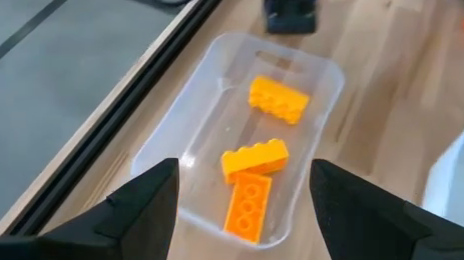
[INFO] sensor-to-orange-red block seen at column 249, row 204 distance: 31.2 cm
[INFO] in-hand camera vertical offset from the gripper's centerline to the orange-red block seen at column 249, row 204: 12.8 cm down
